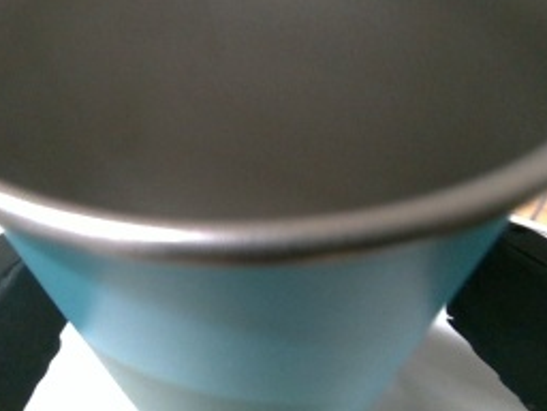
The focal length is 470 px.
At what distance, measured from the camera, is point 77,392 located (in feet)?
0.453

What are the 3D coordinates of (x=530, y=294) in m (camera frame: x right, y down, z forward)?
(0.039, 0.014, 0.076)

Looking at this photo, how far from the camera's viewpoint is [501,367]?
0.082 metres

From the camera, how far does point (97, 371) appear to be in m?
0.144

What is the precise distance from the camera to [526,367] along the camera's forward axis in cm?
7.8

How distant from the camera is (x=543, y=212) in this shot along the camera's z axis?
8.80 inches

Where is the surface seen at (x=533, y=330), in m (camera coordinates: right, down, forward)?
(0.039, 0.019, 0.076)

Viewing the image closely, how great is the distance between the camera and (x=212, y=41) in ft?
0.298

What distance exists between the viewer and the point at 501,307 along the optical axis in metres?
0.081

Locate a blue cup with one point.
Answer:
(270, 212)

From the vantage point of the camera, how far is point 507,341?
3.16 inches
